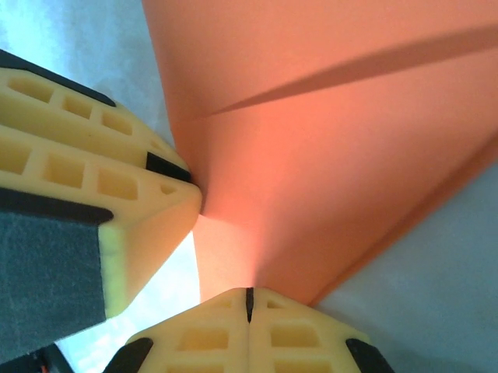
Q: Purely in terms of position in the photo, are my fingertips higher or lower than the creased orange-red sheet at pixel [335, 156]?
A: Lower.
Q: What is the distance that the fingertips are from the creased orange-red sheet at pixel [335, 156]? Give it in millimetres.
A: 53mm.
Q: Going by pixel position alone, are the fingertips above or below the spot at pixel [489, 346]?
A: Above.
